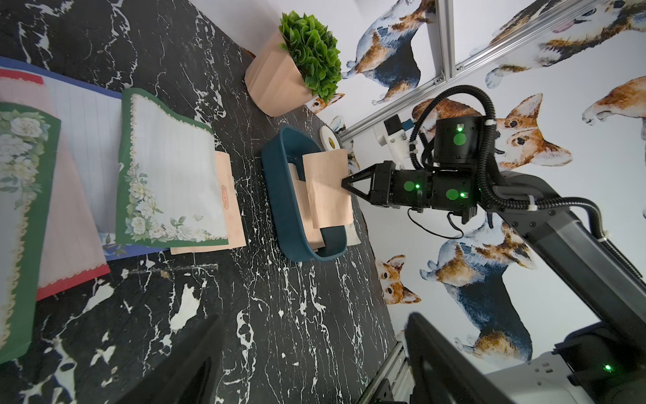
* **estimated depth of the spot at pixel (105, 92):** 9.3 inches.
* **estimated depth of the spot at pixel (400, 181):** 14.0 inches.
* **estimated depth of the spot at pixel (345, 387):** 16.2 inches.
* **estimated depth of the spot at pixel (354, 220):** 29.0 inches.
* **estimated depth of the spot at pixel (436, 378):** 2.9 inches.
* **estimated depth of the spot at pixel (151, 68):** 11.6 inches.
